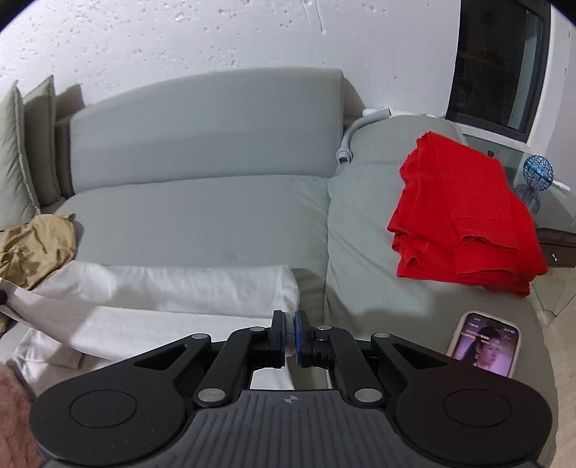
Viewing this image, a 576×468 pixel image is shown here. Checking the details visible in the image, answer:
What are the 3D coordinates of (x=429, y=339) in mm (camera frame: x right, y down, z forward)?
(151, 94, 251)

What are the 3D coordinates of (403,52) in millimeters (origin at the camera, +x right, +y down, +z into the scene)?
(303, -541, 520)

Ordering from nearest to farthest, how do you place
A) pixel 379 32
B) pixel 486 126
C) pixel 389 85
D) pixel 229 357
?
pixel 229 357, pixel 379 32, pixel 389 85, pixel 486 126

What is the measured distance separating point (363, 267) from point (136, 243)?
1.301 ft

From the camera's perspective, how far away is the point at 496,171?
315 mm

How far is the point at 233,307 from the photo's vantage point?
0.324 metres

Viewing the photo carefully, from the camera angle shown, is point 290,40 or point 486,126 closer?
point 290,40

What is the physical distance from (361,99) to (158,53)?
61.0 cm

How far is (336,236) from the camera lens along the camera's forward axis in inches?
16.96

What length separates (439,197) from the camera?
0.308 m

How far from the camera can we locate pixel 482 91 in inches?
25.02

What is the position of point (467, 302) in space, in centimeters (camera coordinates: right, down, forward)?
(20.8, 5.9, 26.1)

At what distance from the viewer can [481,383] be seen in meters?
0.051

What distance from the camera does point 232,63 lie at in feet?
1.906

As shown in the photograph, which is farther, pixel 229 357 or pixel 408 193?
pixel 408 193

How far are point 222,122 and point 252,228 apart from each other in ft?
1.019

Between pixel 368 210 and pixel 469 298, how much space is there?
8.41 inches

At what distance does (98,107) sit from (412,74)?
0.930 m

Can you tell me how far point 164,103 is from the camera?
1.809 feet

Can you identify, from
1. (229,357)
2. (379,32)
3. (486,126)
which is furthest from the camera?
(486,126)

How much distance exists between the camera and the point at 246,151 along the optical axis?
593mm

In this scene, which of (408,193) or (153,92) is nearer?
(408,193)

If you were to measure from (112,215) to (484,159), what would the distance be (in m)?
0.766
